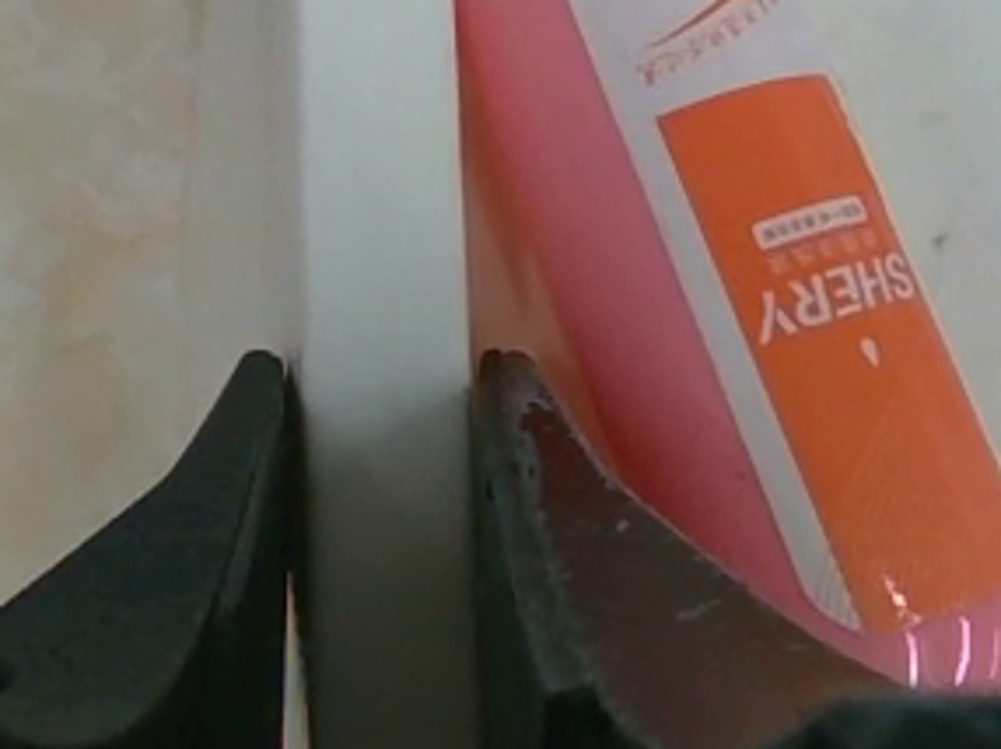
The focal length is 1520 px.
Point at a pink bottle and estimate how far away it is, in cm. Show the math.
Position in the image: (778, 400)
Edges: (574, 376), (899, 235)
Size in pixels = √((899 − 574)² + (376 − 235)²) = 354 px
True size ≈ 3.1 cm
Depth = focal length × true size / size in pixels = 1520 × 3.1 / 354 = 13.3 cm
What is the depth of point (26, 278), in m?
0.394
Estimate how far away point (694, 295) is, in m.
0.129
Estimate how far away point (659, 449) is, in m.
0.129
